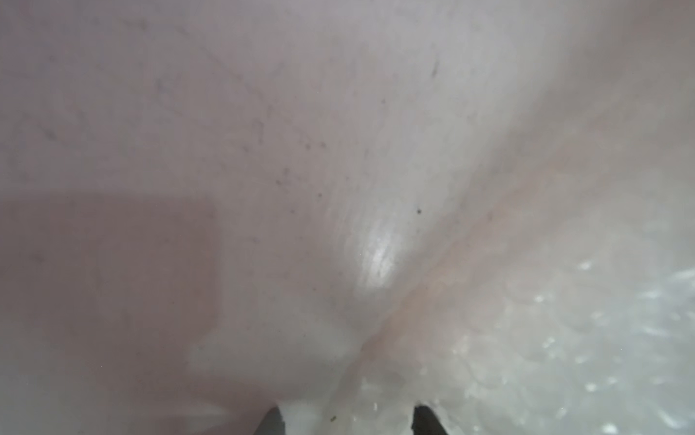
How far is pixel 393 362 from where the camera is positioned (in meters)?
0.09

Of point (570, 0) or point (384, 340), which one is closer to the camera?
point (570, 0)

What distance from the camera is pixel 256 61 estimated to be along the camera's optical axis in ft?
0.19

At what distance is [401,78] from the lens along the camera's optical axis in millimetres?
64

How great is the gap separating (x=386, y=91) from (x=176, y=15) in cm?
3.7

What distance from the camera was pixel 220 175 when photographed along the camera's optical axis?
6.3 cm

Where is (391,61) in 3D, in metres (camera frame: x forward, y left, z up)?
(0.063, -0.008, 0.027)

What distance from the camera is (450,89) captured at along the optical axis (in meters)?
0.07

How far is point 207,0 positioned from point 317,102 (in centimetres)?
2.2

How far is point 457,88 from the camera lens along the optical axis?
6.7cm

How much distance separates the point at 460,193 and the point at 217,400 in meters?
0.08

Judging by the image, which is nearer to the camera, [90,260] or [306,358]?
[90,260]

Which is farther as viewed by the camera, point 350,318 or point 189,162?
point 350,318

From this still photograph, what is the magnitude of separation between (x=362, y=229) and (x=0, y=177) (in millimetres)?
65

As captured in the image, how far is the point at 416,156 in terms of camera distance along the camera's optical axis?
0.07 metres

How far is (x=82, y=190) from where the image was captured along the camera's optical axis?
2.30 inches

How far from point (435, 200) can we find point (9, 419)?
0.11 meters

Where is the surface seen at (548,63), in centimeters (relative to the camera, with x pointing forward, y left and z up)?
(6.9, -4.1, 2.9)

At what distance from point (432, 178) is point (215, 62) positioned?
4.7 centimetres

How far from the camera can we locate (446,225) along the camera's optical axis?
0.08 m

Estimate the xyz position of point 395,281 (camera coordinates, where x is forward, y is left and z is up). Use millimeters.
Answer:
(81, -12, -15)
